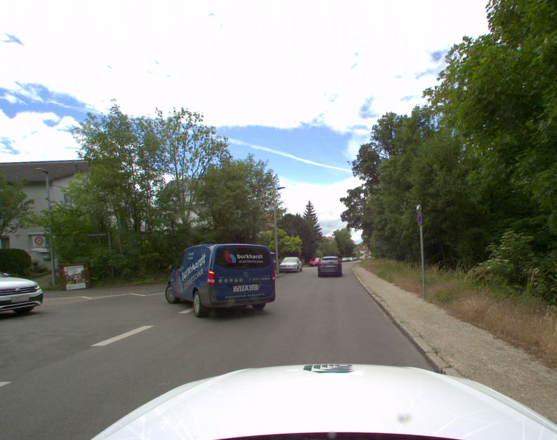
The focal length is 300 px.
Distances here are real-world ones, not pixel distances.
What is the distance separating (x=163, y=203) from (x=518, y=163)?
55.7 ft

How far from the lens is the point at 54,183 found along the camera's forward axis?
73.6 feet

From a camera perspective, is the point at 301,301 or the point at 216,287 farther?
the point at 301,301

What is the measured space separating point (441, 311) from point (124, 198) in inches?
606

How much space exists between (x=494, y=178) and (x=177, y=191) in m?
15.9

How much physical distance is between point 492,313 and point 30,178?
27416 mm

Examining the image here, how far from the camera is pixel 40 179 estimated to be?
22270 millimetres

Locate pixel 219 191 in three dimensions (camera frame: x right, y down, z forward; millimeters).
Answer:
(-4141, -2009, 23446)

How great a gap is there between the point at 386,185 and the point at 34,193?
22536 millimetres

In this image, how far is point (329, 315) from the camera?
7313 millimetres

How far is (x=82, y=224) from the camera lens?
59.8 feet

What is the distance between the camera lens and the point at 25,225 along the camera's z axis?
18221 mm

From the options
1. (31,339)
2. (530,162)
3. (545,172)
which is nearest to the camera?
(545,172)

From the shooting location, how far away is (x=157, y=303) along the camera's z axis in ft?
36.0

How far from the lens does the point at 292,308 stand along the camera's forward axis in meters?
8.47

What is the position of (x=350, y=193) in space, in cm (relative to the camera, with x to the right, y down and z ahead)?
(1725, -612, 6924)

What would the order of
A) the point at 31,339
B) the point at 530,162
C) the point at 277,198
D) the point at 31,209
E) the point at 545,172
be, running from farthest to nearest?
the point at 277,198
the point at 31,209
the point at 31,339
the point at 530,162
the point at 545,172

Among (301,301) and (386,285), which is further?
(386,285)

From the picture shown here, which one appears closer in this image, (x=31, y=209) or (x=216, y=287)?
(x=216, y=287)

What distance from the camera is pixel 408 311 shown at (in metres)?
6.65

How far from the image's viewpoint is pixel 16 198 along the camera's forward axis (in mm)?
19836

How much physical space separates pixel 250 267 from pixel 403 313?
386 centimetres

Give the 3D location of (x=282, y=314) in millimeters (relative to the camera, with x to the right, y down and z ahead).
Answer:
(146, 2465, 7726)
